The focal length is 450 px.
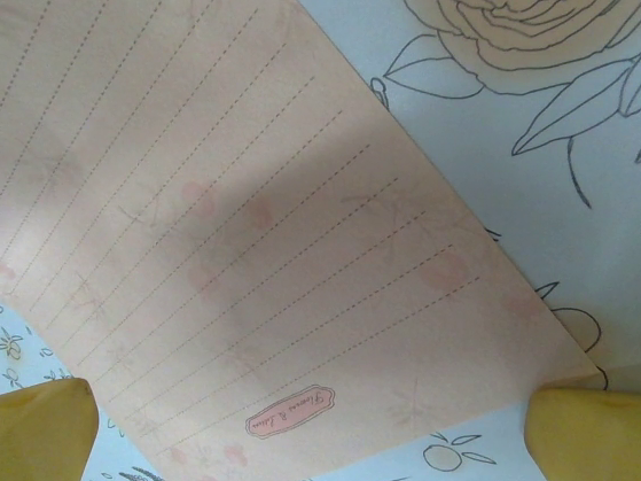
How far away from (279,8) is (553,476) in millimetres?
106

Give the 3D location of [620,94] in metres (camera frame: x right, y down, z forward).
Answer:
(0.044, -0.021, 0.064)

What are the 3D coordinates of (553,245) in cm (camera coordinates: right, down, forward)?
(4.0, 0.1, 7.6)

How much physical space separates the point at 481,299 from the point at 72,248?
0.354 ft

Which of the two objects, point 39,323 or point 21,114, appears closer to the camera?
point 21,114

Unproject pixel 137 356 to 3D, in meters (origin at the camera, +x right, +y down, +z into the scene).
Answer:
(-0.055, 0.034, 0.133)

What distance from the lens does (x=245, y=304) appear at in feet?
0.355

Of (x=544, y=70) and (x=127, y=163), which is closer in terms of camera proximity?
(x=544, y=70)

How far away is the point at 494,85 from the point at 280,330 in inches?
2.73

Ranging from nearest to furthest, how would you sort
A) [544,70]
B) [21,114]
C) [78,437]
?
1. [544,70]
2. [78,437]
3. [21,114]

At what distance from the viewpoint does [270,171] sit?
9.1 cm

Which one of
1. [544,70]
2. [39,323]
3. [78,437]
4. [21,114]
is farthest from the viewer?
[39,323]

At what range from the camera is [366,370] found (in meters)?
0.102

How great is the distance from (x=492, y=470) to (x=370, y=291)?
4.9 centimetres

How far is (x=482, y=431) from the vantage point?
0.318 ft

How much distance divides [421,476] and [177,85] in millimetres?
105

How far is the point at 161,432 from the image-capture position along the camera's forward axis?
0.144m

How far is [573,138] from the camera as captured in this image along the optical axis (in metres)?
0.069

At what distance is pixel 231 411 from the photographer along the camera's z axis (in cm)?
12.6

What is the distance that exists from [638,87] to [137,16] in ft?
0.294

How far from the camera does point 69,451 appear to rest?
0.279 feet

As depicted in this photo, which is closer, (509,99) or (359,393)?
(509,99)

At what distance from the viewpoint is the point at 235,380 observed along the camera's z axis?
0.394 feet
